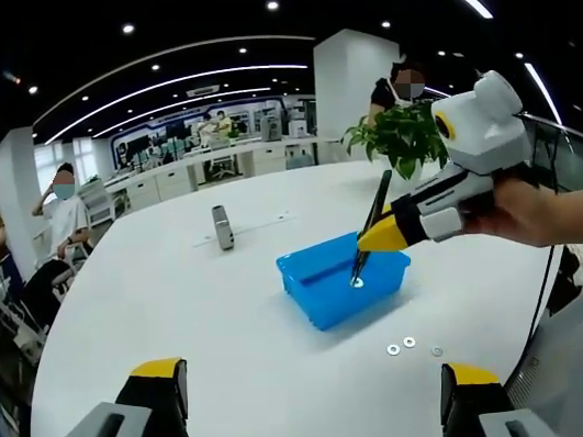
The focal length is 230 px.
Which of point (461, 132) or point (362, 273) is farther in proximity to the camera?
point (362, 273)

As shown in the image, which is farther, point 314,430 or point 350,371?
point 350,371

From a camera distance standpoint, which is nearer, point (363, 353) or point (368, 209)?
point (363, 353)

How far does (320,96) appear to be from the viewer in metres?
3.01

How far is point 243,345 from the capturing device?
0.26 m

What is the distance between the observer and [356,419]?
0.15 meters

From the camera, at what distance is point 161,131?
473.3 cm

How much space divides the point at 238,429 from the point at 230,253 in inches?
14.07

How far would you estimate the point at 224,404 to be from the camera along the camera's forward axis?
0.18m

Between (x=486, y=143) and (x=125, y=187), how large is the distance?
2751mm

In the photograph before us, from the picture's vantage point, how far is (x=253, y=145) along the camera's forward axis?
2.77m

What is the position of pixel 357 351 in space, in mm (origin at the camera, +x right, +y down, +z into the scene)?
(76, 157, 233)

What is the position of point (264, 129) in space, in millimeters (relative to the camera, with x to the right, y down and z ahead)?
(-393, -1234, 3013)

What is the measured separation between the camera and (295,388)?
0.656ft

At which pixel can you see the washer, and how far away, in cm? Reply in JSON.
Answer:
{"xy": [358, 281], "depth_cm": 23.0}

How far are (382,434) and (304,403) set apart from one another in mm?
88

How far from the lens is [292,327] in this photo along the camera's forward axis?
0.28m

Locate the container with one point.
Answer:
(322,298)

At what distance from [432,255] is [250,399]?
15.71 inches
